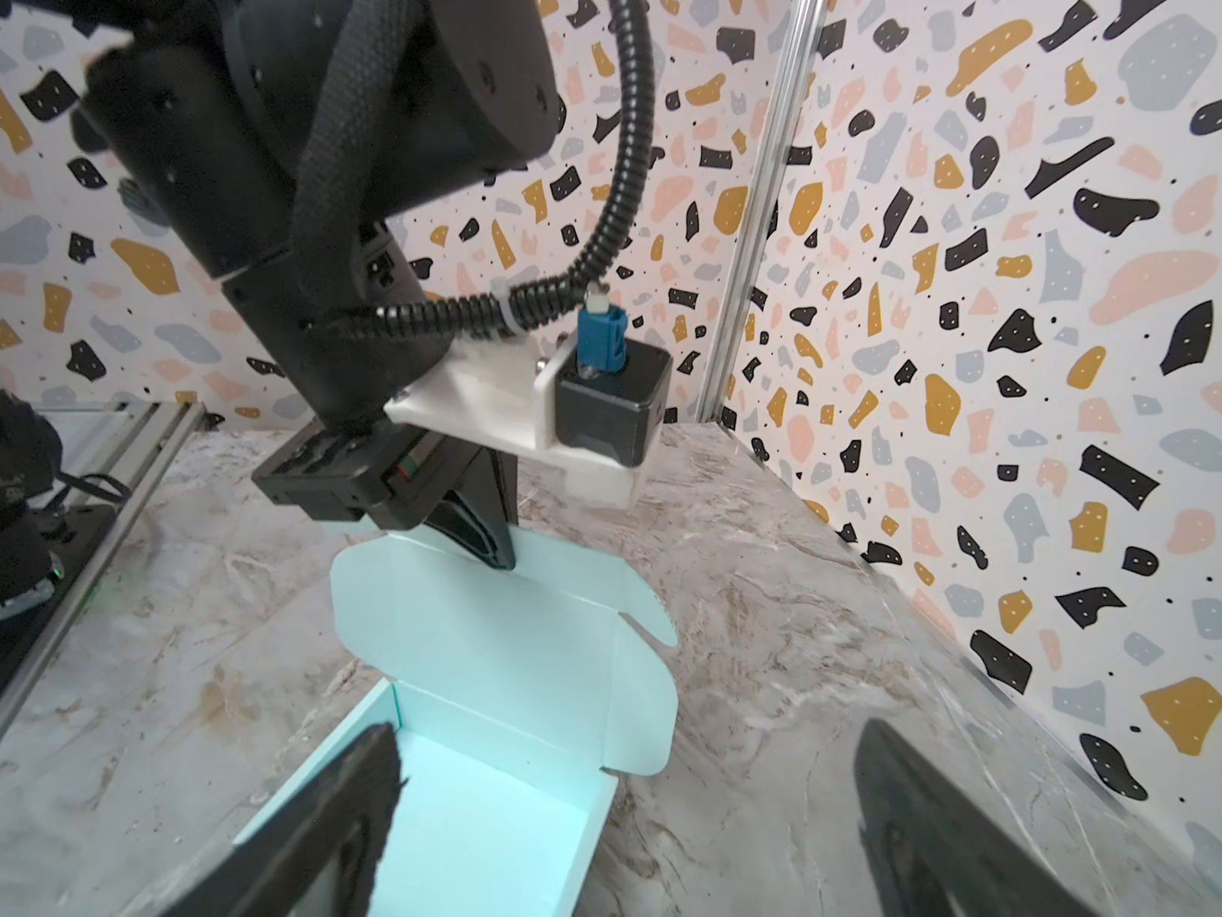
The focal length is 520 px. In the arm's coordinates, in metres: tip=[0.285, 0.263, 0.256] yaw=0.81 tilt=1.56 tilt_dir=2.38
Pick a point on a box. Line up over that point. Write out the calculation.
Box: pixel (493, 833)
Going straight down, the gripper lands: below the picture
Gap right in the picture ≈ -0.027 m
Gap up in the picture ≈ 0.111 m
Picture right, in the arm's axes = (cos(yaw), sin(yaw)) = (cos(0.81), sin(0.81)) = (0.689, 0.724)
Picture up, in the arm's axes = (-sin(yaw), cos(yaw)) = (-0.724, 0.689)
Move = gap right · picture right + gap up · picture up = -0.027 · (0.689, 0.724) + 0.111 · (-0.724, 0.689) = (-0.099, 0.057) m
New position = tip + move = (0.285, 0.263) + (-0.099, 0.057) = (0.186, 0.320) m
Length of the move = √((-0.099)² + 0.057²) = 0.114 m
Lined up before moving (within 0.02 m)? 0.114 ≥ 0.02, so no
